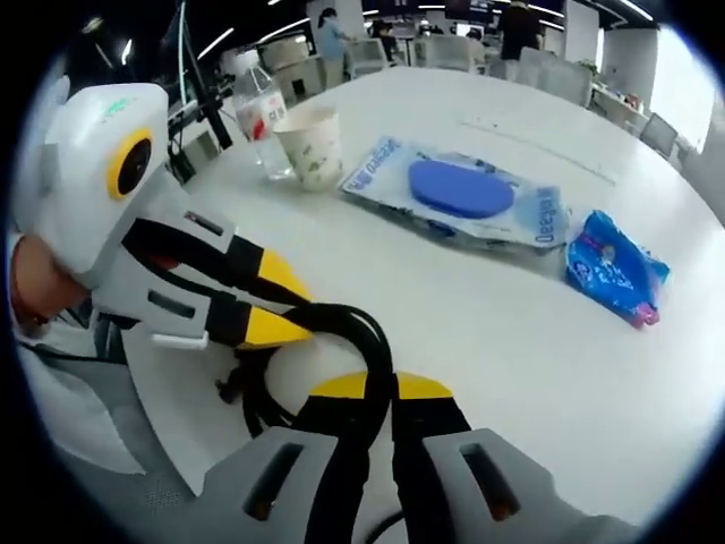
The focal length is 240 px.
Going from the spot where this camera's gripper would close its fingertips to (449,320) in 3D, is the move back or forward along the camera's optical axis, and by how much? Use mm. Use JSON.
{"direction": "forward", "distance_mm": 26}

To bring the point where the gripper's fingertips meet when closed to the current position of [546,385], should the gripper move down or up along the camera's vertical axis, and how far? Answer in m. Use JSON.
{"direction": "down", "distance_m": 0.025}

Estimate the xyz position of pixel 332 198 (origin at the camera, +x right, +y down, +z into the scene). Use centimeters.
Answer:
(-4.6, -6.9, 24.3)

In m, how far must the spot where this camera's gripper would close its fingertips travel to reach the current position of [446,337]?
0.04

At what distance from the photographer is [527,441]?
0.311 feet

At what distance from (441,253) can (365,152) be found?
0.19 m

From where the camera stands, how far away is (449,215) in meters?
0.19

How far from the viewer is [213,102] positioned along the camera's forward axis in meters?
0.39

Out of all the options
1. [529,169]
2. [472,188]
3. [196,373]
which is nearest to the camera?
[196,373]

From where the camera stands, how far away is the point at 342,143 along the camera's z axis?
32.1 centimetres

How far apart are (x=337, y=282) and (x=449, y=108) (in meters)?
0.41

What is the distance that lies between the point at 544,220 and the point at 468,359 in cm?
13.0

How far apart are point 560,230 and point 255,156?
1.456ft

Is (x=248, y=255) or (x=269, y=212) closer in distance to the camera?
(x=248, y=255)

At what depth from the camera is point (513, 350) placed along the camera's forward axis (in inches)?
5.23

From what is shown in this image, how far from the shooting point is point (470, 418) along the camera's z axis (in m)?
0.11

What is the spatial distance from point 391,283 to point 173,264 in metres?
0.15

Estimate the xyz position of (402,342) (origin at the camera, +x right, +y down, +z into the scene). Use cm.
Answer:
(1.7, 5.1, 14.9)

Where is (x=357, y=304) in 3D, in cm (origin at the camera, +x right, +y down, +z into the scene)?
(-1.3, 2.9, 17.0)

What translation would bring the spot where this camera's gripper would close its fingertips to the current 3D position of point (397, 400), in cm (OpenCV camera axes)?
(-0.3, -0.5, -5.0)

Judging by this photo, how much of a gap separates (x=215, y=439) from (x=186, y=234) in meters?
0.15

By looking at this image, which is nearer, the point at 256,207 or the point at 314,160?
the point at 314,160

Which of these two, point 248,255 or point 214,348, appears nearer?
point 248,255

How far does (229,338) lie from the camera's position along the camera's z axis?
9.8cm

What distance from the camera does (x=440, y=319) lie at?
155mm

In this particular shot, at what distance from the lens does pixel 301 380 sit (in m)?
0.14

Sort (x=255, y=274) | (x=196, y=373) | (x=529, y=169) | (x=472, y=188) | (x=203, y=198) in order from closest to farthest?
(x=255, y=274) → (x=196, y=373) → (x=472, y=188) → (x=529, y=169) → (x=203, y=198)
